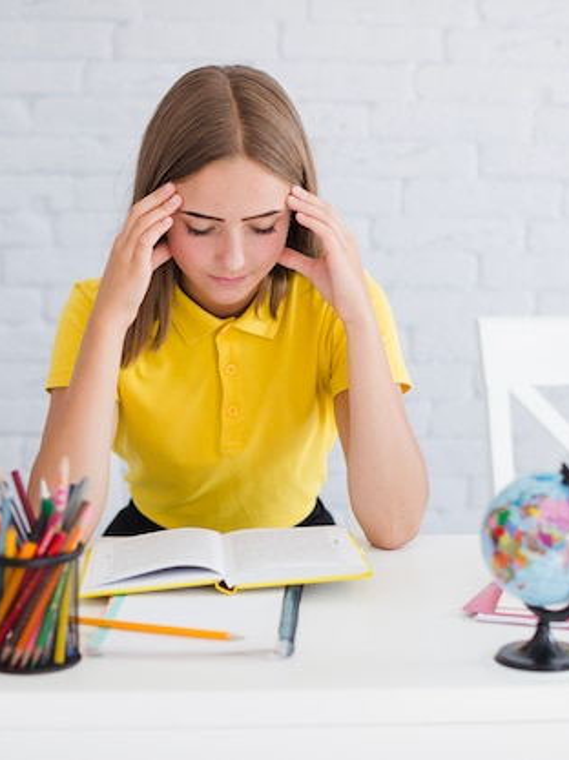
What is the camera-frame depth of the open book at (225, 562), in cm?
121.6
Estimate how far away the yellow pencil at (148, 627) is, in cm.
107.4
